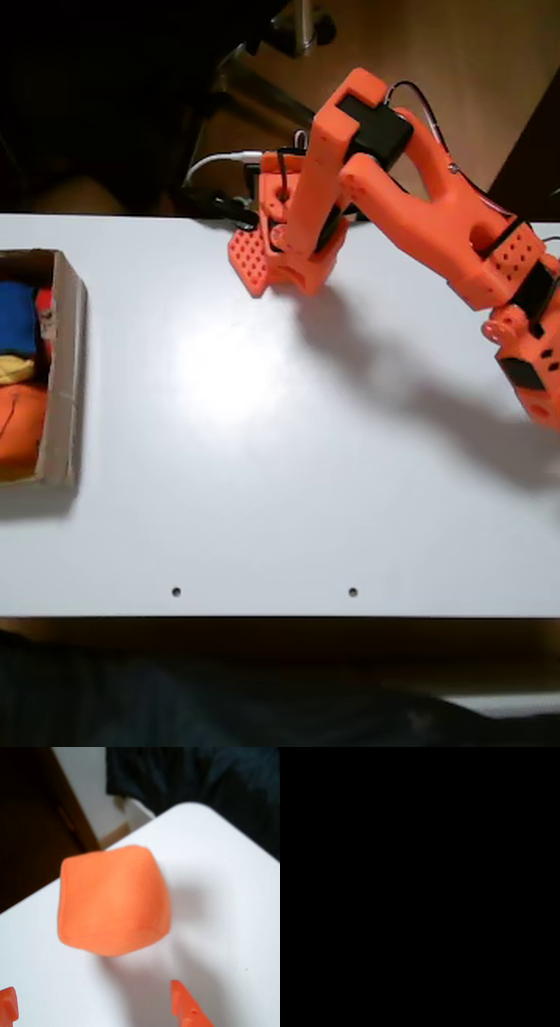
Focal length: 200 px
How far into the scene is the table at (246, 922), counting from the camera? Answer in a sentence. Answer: The depth is 0.162 m.
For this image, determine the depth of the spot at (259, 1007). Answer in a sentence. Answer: I'd say 0.140 m.
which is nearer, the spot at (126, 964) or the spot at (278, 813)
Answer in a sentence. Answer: The spot at (126, 964) is closer to the camera.
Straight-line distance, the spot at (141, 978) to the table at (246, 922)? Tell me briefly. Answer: About 0.095 m apart.
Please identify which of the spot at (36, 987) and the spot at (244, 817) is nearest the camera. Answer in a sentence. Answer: The nearer one is the spot at (36, 987).
